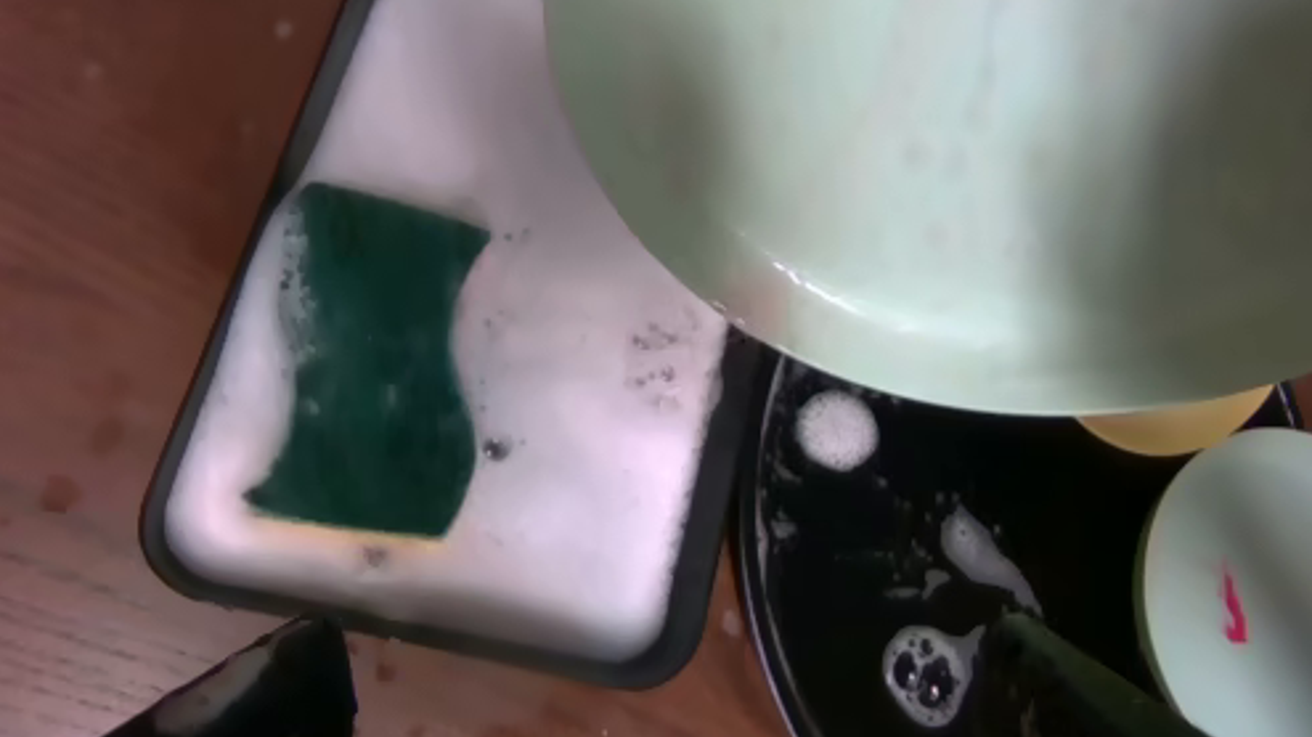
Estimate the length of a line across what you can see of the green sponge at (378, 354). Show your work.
Real span ~ 11.4 cm
Opposite edges: (354, 530), (400, 201)
Span in pixels = sqrt((400 - 354)**2 + (530 - 201)**2) = 332 px
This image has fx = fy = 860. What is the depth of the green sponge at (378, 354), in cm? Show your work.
Depth = focal length * real span / span in pixels = 860 * 11.4 / 332 = 29.5 cm
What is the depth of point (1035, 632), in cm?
8.6
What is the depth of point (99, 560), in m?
0.28
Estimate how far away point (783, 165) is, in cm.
19.5
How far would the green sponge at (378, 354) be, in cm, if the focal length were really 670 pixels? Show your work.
Depth = focal length * real span / span in pixels = 670 * 11.4 / 332 = 23.0 cm
